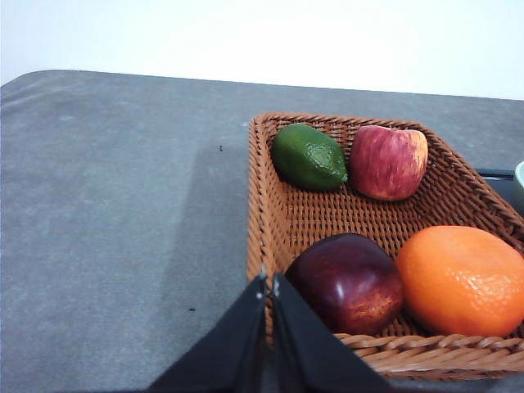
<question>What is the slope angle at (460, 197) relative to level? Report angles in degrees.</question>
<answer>about 65 degrees</answer>
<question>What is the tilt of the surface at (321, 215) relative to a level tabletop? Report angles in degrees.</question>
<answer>about 1 degree</answer>
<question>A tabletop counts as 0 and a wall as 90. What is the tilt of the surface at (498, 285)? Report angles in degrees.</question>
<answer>about 29 degrees</answer>
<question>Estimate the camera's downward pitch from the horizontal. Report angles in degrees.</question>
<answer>about 33 degrees</answer>
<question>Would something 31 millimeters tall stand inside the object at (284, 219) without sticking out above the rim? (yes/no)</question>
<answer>yes</answer>
